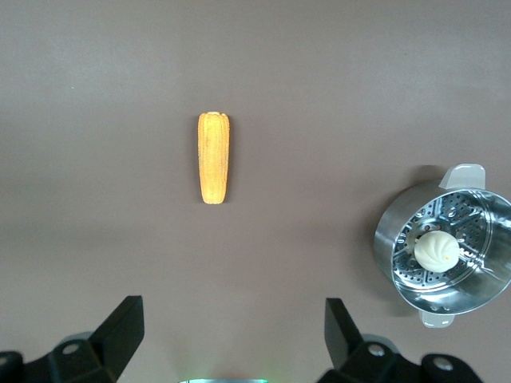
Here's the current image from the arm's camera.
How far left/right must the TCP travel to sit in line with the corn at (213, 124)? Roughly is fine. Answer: That's 6 centimetres left.
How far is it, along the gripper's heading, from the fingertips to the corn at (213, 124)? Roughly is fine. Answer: Estimated 35 centimetres.
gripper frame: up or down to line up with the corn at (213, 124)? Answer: Move the gripper up.
